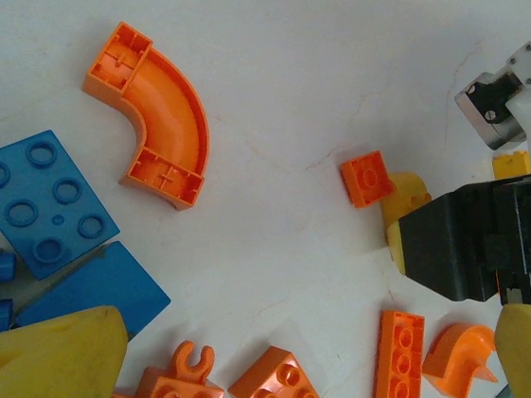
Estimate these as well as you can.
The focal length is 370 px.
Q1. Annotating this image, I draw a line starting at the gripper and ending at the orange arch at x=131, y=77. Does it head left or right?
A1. Left

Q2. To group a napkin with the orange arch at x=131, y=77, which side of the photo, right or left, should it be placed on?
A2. Left

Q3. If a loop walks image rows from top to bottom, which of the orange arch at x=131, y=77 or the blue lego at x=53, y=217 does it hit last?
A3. The blue lego

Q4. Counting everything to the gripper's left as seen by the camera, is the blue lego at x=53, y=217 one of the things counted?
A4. Yes

